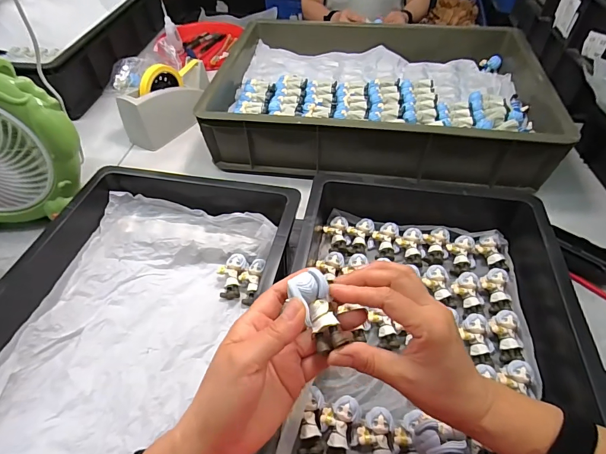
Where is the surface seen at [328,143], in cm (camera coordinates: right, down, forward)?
(4.1, -13.7, 59.9)

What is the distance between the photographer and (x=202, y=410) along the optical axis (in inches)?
8.77

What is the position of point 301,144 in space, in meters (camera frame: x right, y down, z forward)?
(-0.002, -0.136, 0.599)

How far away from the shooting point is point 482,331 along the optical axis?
0.421 metres

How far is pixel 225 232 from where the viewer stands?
20.54 inches

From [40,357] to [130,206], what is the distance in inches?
8.80

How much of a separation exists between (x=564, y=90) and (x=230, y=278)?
2.393 feet

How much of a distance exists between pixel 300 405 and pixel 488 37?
78.1cm

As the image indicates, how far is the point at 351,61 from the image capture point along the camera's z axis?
778 millimetres

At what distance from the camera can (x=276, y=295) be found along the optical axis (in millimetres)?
285

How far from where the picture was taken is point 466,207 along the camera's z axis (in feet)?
1.728

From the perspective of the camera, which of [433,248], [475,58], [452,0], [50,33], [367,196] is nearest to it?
[433,248]

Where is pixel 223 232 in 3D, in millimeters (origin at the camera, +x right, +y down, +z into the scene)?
(-114, 7, 523)

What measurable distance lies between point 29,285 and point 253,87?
0.485 m

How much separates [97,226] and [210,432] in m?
0.397

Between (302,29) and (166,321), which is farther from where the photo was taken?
(302,29)

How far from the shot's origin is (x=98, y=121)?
75.7 centimetres

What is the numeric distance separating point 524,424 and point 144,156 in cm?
67.7

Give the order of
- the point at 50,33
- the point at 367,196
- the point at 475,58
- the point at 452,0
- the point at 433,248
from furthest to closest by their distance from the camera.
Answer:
1. the point at 452,0
2. the point at 50,33
3. the point at 475,58
4. the point at 367,196
5. the point at 433,248

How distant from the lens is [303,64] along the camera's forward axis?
2.565ft

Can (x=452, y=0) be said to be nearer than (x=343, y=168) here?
No

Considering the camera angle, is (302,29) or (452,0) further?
(452,0)

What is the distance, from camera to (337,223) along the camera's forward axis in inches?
21.19
